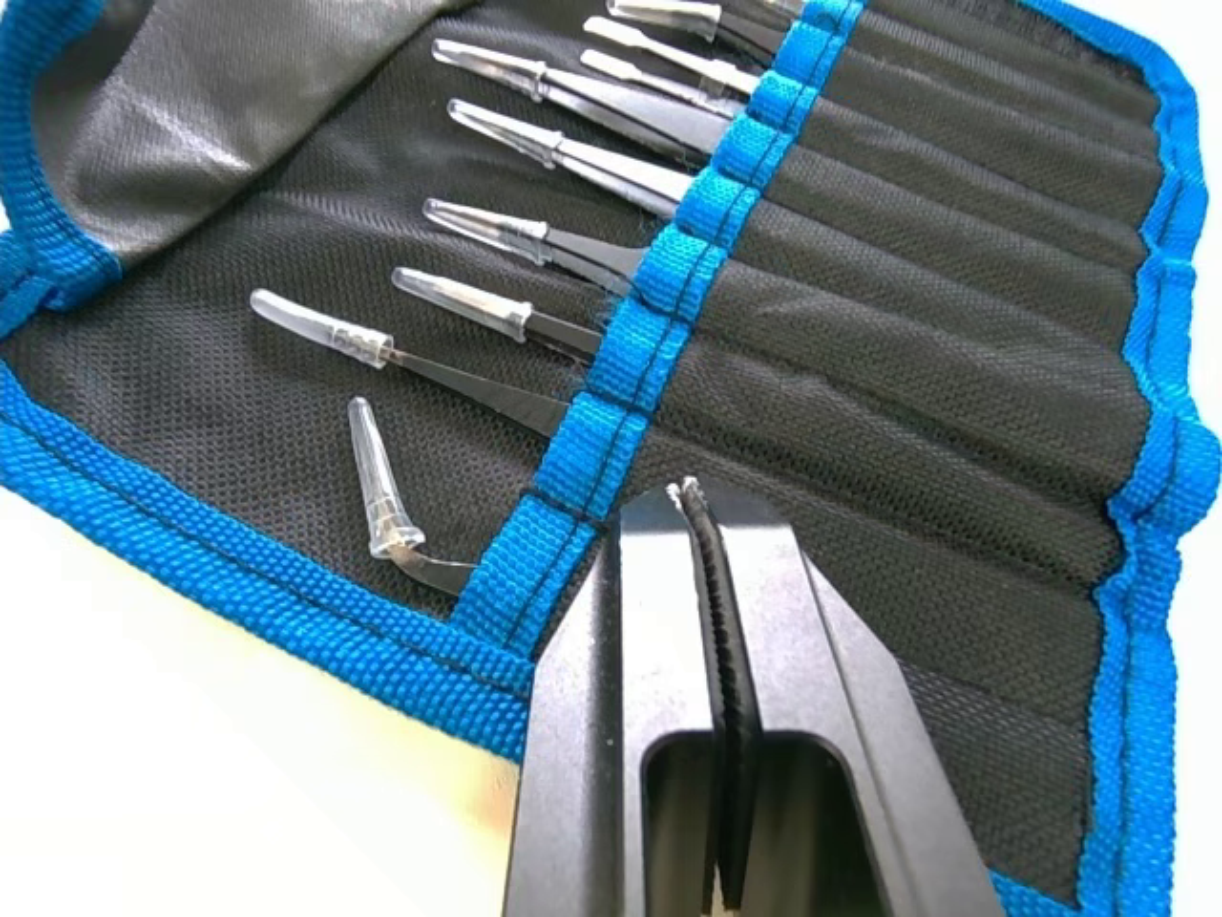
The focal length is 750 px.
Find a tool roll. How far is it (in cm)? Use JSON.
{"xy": [902, 323], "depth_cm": 12.4}
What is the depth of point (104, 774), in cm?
9.0
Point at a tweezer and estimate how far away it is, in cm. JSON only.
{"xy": [676, 128], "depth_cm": 14.7}
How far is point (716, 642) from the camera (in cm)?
6.6
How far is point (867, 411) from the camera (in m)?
0.116
